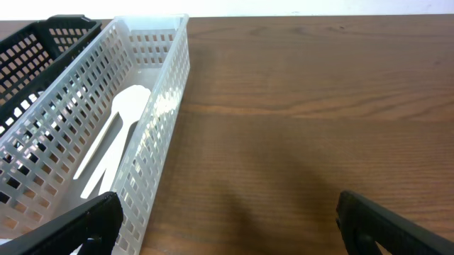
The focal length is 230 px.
fingers to the white perforated basket @ (136,54) how far
(Unit: metres)
approx. 0.371m

fingers to the handle @ (100,137) how far
(Unit: metres)
approx. 0.264m

